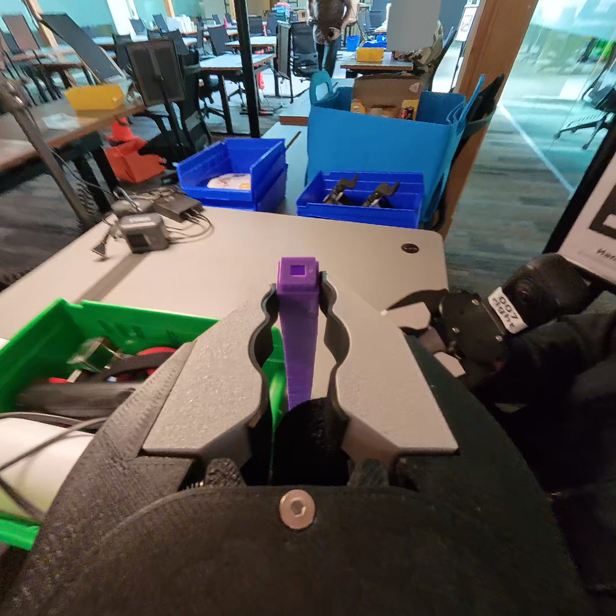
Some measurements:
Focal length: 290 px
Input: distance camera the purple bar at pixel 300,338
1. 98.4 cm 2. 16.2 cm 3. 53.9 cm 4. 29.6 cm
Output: 2
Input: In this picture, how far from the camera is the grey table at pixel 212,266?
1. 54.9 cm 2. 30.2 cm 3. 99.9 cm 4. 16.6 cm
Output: 1
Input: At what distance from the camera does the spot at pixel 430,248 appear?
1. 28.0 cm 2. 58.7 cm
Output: 2
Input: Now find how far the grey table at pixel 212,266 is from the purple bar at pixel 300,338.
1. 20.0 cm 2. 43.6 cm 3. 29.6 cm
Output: 2
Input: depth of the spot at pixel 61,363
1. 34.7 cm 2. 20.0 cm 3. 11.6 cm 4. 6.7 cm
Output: 1
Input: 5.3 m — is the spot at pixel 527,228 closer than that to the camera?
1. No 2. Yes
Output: 2
